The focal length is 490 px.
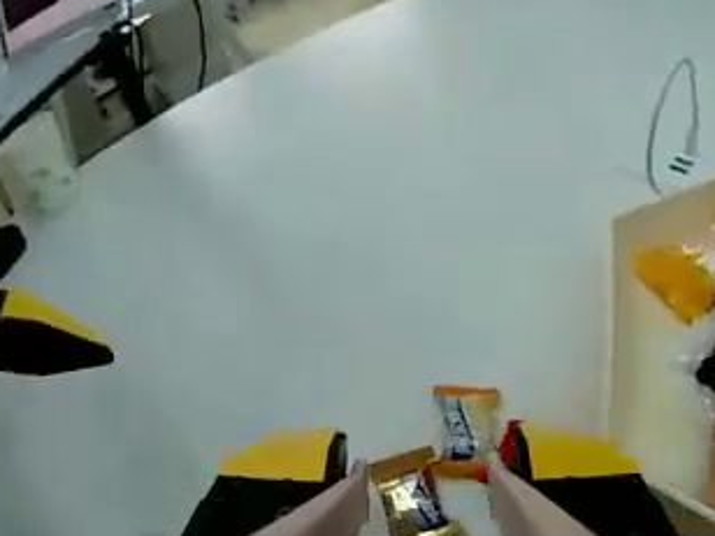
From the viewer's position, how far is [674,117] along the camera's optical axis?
292 millimetres

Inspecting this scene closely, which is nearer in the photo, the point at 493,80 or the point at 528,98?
the point at 528,98

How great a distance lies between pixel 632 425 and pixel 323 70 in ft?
1.46

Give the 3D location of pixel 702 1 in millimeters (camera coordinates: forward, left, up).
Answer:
(439, -431, 331)

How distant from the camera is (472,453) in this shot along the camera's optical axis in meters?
0.17

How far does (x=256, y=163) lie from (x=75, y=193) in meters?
0.22

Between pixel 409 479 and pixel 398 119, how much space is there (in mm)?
282

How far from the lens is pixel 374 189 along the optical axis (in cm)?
31.8

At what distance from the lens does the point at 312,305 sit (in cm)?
26.1

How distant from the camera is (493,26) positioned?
478 millimetres

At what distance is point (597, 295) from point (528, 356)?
0.156 ft

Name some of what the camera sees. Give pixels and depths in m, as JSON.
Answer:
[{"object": "orange-wrapped candy", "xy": [465, 423], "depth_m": 0.185}, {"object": "small gold-wrapped candy", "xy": [419, 506], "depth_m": 0.167}]

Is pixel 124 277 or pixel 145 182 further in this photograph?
pixel 145 182

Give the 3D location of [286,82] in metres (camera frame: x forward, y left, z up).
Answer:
(0.489, 0.079, 0.193)

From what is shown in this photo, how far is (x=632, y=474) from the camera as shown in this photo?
7.8cm

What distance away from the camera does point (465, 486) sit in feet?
0.57

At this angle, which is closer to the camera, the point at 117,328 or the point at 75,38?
the point at 117,328

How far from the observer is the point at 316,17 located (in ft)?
10.71
